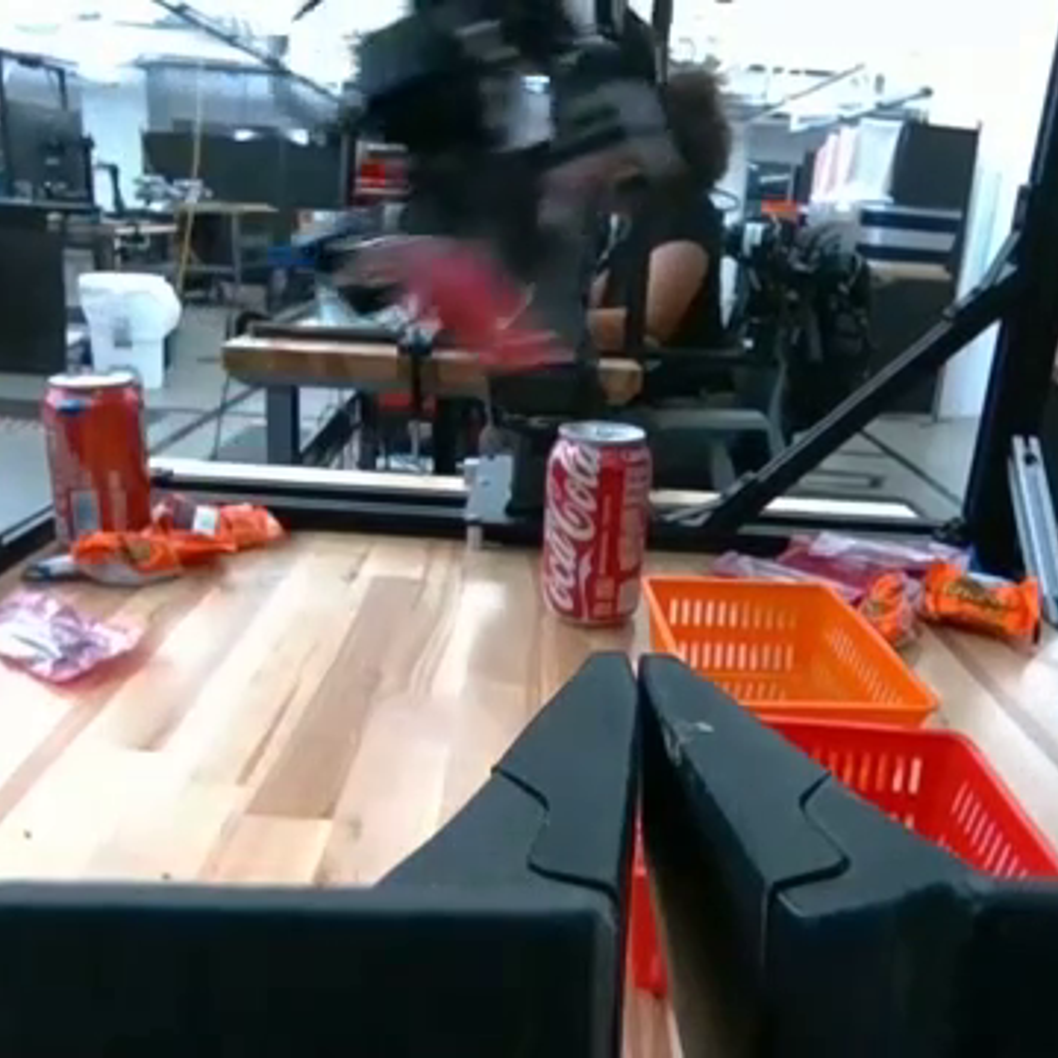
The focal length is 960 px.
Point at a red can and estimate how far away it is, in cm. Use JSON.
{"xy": [598, 486], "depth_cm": 58.6}
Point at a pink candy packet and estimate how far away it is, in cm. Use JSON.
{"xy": [36, 633], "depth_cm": 55.1}
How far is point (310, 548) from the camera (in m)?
0.72
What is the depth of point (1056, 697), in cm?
56.4
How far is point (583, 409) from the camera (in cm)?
74.4
